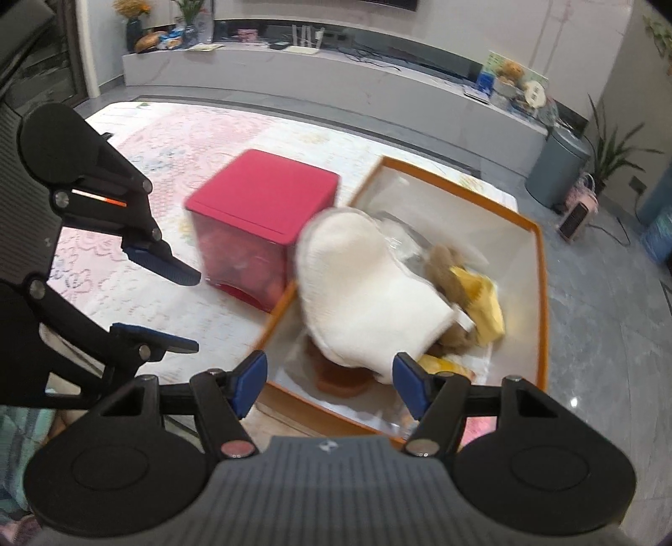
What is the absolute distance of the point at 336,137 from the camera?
1.916 feet

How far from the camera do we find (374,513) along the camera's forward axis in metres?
0.040

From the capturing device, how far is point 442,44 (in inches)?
50.57

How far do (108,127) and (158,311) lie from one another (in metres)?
0.625

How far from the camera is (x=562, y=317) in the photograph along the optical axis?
2.953ft

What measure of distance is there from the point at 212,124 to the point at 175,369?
532 mm

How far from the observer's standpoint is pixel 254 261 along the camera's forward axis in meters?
0.277

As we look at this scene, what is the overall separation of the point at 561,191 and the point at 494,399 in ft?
5.493

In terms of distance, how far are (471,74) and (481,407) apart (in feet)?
6.420

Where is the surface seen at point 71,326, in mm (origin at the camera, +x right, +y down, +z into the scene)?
(-117, 19, 104)

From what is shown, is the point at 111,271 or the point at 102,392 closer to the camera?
the point at 102,392

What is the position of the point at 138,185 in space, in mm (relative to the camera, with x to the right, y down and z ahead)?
(-123, -62, 167)

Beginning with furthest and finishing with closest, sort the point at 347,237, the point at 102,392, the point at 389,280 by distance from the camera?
the point at 389,280 → the point at 347,237 → the point at 102,392

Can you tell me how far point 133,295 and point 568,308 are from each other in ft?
4.160

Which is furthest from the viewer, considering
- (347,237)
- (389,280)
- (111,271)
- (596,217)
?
(596,217)

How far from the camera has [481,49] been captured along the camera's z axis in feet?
3.984

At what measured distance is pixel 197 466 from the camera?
0.048m

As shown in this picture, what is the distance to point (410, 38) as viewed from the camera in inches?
52.14

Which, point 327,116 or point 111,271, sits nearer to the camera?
point 111,271

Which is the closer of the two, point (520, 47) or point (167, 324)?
point (167, 324)

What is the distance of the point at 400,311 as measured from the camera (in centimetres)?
26.0

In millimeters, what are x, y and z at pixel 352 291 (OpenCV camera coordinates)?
(16, 7, 262)

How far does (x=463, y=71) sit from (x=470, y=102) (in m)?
0.327
